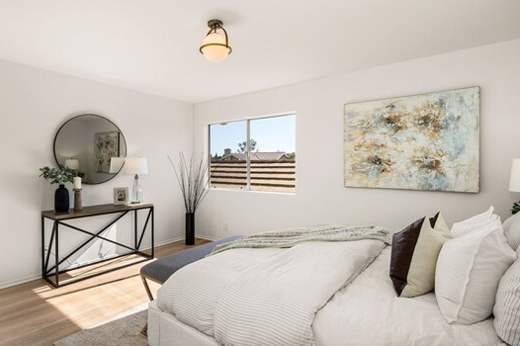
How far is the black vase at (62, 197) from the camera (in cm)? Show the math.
Opposite edges: (61, 184), (61, 213)
Actual span ≈ 32.7 cm
Span in pixels = 213 - 184 = 29 px
Focal length ≈ 300 px
Depth = focal length × actual span / span in pixels = 300 × 32.7 / 29 = 338.3 cm
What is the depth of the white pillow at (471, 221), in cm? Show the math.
Opposite edges: (450, 235), (496, 214)
Actual span ≈ 30.5 cm
Span in pixels = √((496 - 450)² + (235 - 214)²) = 51 px
Depth = focal length × actual span / span in pixels = 300 × 30.5 / 51 = 179.4 cm
